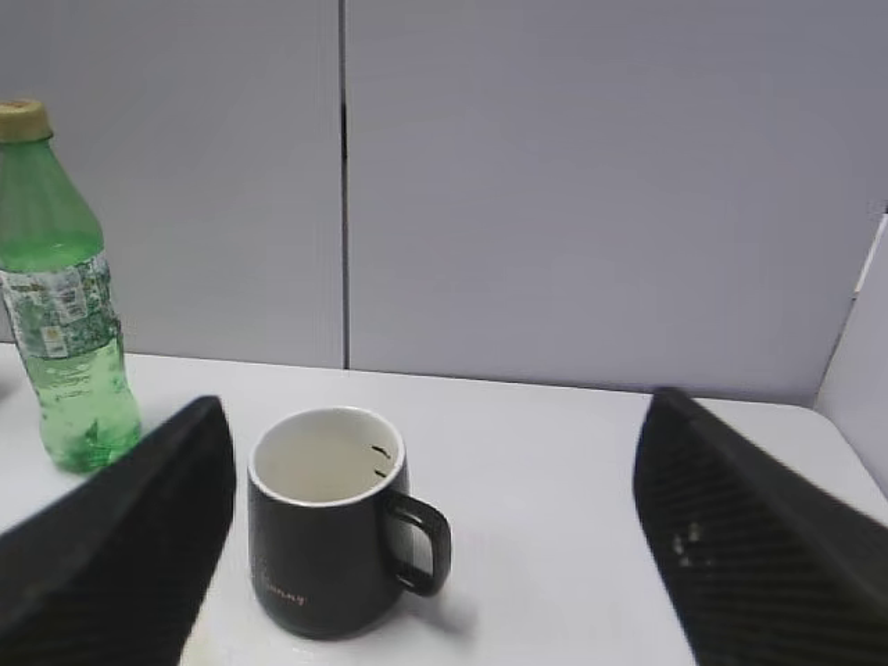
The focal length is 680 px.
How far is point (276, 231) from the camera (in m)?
0.511
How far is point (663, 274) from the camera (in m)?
0.510
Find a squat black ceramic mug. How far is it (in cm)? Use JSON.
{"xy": [335, 518], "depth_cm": 31.5}
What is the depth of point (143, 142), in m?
0.485
